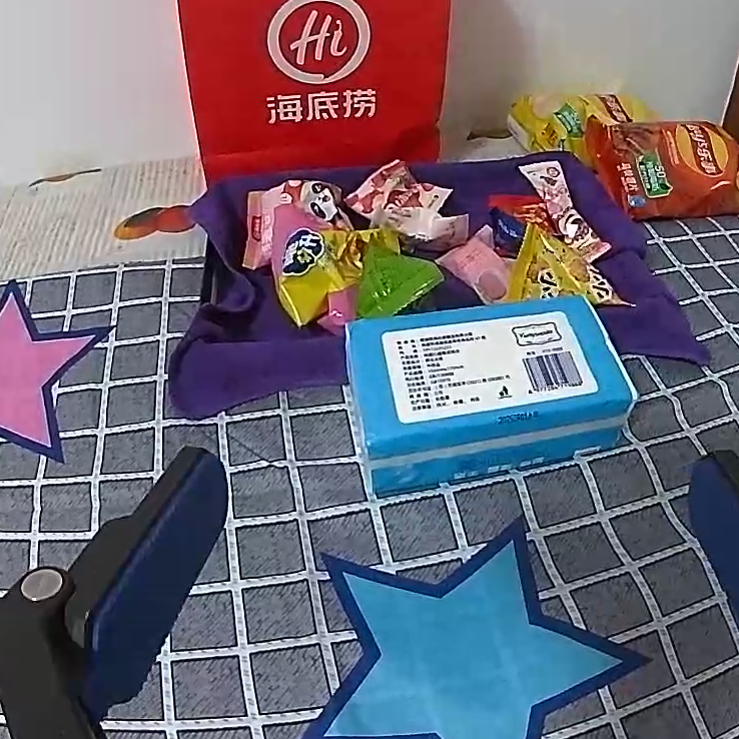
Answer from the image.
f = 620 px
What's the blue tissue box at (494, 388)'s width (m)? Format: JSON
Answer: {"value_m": 0.099}
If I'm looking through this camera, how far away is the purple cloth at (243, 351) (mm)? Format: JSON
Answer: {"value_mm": 371}
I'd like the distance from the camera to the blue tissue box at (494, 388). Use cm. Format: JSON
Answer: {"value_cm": 33.6}
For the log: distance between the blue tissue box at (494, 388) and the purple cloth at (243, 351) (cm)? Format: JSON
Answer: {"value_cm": 15.9}
